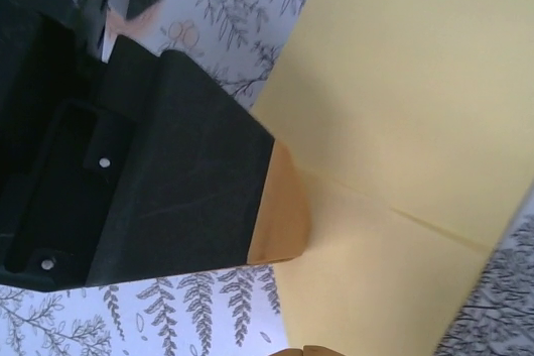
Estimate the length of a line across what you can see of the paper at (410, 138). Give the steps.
Physical size ≈ 9.9 cm
Edge pixels: (278, 60), (519, 203)
Size in pixels = √((519 − 278)² + (203 − 60)²) = 280 px
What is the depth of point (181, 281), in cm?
16.6
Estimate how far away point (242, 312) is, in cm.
15.2
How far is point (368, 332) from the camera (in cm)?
13.0
